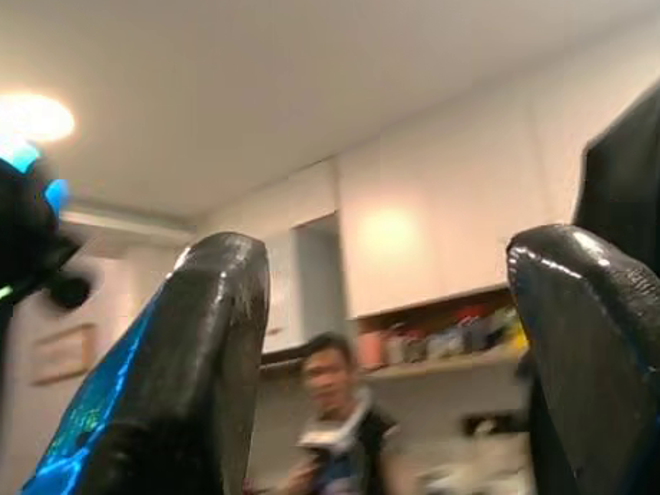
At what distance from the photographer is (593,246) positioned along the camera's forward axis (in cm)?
8.7

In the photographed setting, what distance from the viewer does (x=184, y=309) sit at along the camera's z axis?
0.230 ft

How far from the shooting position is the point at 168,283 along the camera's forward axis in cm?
7.8

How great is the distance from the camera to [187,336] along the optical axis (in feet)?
0.215

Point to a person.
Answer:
[345,478]

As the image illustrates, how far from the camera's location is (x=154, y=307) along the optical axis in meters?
0.073
